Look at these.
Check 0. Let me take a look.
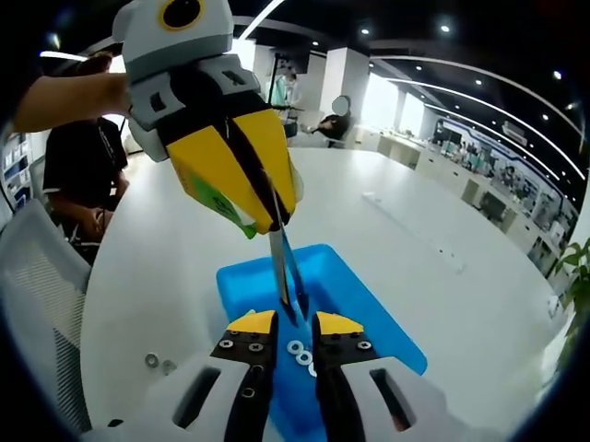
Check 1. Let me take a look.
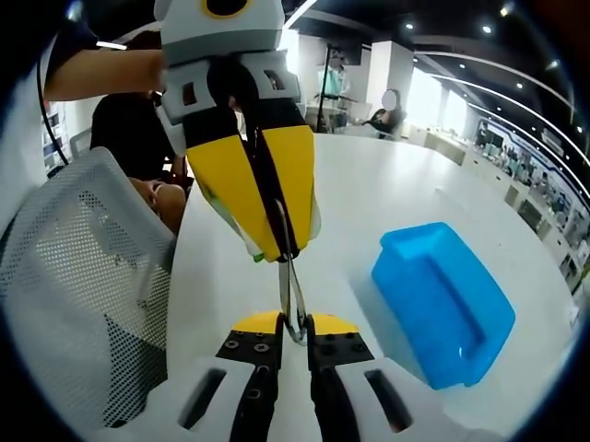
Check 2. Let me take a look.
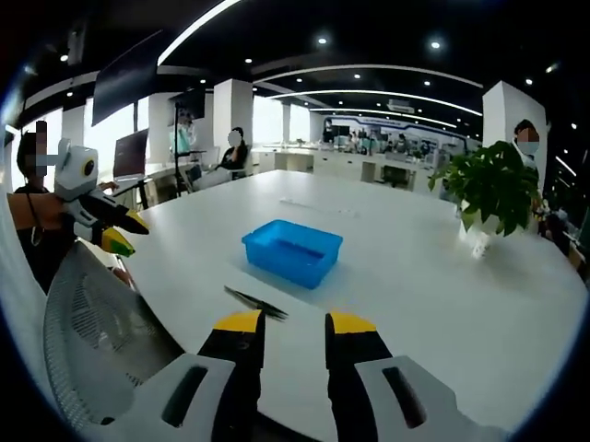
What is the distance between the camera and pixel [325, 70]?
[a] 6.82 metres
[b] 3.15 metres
b

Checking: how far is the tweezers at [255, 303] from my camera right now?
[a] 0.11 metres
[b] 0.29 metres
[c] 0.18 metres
b

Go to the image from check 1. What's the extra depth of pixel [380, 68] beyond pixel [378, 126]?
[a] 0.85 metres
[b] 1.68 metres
a

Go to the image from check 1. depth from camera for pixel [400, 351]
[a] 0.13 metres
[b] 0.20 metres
a

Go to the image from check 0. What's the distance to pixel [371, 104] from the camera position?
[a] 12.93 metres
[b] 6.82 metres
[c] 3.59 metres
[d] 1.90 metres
c

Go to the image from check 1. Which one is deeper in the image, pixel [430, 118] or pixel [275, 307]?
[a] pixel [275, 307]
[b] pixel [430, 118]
b

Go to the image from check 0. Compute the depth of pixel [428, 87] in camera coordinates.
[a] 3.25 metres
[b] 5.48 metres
a

